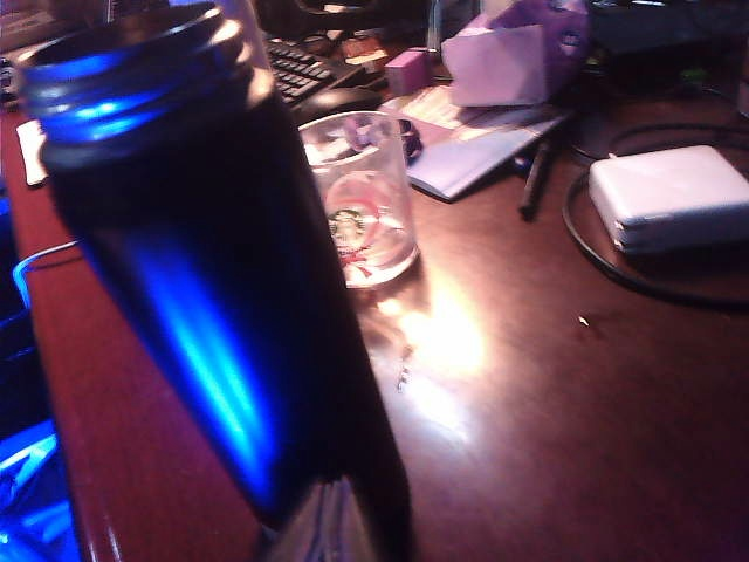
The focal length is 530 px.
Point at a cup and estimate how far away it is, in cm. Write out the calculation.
Pixel: (334, 145)
Edges: (345, 114), (393, 277)
Size in pixels = sqrt((393 - 345)^2 + (277 - 114)^2) = 170 px
True size ≈ 11.4 cm
Depth = focal length * true size / size in pixels = 530 * 11.4 / 170 = 35.5 cm
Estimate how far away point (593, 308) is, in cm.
29.7
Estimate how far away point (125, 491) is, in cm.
25.8
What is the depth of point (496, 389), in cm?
26.6
